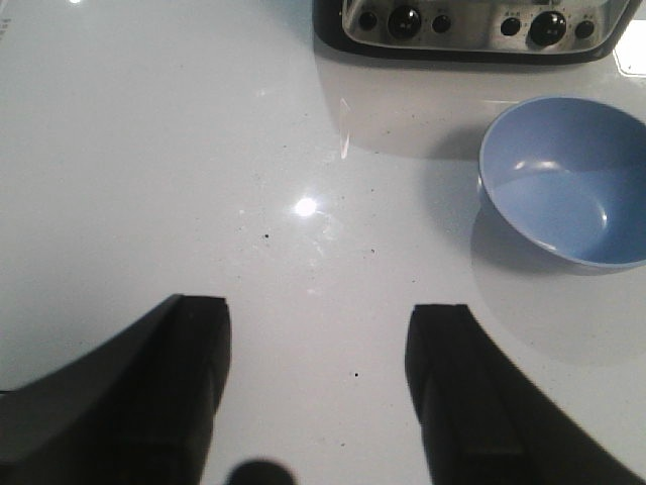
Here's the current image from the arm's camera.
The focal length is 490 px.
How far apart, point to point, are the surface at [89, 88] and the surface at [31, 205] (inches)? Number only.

4.8

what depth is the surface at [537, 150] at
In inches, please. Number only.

15.1

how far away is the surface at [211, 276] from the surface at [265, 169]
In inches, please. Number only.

3.9

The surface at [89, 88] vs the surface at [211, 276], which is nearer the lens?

surface at [211, 276]

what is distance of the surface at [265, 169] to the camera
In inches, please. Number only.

15.6

